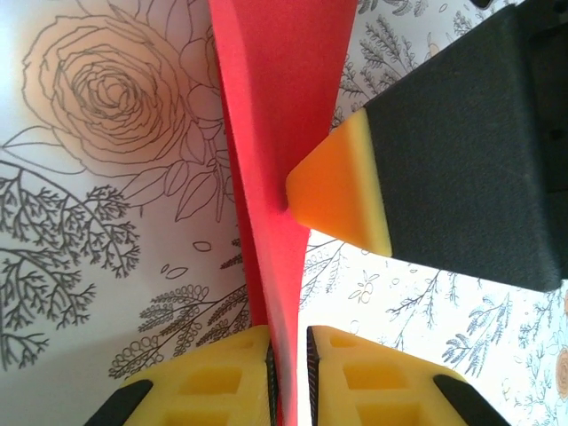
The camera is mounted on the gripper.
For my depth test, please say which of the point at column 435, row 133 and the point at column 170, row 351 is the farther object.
The point at column 170, row 351.
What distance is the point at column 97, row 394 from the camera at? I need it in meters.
0.083m.
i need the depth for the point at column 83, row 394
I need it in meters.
0.081m.
